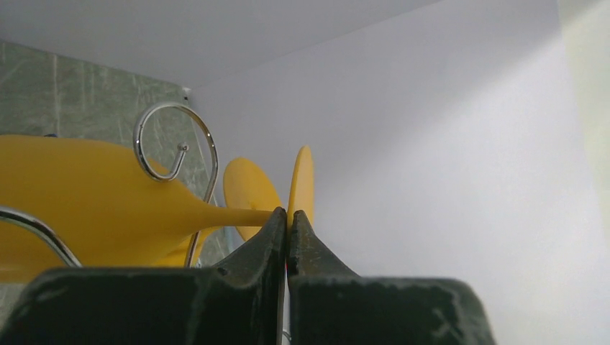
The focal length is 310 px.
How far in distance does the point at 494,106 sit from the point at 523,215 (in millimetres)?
259

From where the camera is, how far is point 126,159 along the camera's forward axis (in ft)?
0.51

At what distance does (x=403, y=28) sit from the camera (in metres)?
0.71

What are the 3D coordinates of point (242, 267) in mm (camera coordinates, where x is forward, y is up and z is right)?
(77, -23, -15)

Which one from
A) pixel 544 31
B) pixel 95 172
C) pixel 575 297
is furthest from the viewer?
pixel 575 297

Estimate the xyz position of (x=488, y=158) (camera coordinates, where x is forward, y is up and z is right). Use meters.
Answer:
(0.705, 0.037, 0.421)

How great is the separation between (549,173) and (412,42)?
42.5 centimetres

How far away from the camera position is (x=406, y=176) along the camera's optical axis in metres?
0.75

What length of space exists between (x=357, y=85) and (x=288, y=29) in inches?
8.38

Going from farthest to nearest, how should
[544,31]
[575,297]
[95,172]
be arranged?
[575,297], [544,31], [95,172]

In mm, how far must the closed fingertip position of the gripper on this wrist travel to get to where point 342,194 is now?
649

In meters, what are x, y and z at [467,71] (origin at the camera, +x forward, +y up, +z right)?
(0.691, 0.231, 0.366)

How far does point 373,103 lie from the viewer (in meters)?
0.74

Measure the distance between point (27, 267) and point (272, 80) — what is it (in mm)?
714

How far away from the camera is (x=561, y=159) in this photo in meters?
0.68

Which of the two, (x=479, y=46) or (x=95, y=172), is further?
(x=479, y=46)

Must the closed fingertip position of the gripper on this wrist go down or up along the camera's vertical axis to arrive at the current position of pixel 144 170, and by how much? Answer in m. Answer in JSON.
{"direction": "up", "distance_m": 0.019}

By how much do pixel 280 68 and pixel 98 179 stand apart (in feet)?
2.28

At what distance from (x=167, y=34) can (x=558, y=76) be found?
0.79 meters

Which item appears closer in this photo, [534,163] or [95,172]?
[95,172]

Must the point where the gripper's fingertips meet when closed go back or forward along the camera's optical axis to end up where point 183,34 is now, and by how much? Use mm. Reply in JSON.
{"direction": "forward", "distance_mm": 382}

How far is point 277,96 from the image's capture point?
79.4cm

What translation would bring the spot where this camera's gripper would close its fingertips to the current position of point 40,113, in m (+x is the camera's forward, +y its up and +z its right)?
(0.282, 0.104, -0.364)

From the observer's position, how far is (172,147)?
2.274 feet

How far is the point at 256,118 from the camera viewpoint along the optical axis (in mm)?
814

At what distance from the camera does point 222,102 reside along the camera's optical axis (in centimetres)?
82.9
